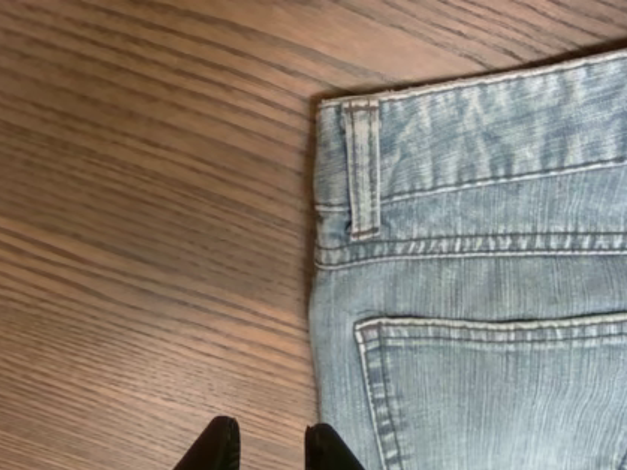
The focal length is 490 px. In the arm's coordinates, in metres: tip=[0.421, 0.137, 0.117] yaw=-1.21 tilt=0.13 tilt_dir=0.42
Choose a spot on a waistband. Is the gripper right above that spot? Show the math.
Waistband: pixel (514, 165)
Spot straight below the gripper: (275, 258)
Error right in the picture ≈ 0.097 m
Error up in the picture ≈ 0.041 m
Picture right, in the arm's axes = (cos(yaw), sin(yaw)) = (cos(-1.21), sin(-1.21)) = (0.353, -0.936)
Picture up, in the arm's axes = (-sin(yaw), cos(yaw)) = (0.936, 0.353)
Move = error right · picture right + error up · picture up = 0.097 · (0.353, -0.936) + 0.041 · (0.936, 0.353) = (0.073, -0.076) m
New position = tip + move = (0.421, 0.137) + (0.073, -0.076) = (0.494, 0.061) m
Length of the move = √(0.073² + (-0.076)²) = 0.105 m
Lined up (within 0.02 m)? 0.105 ≥ 0.02, so no
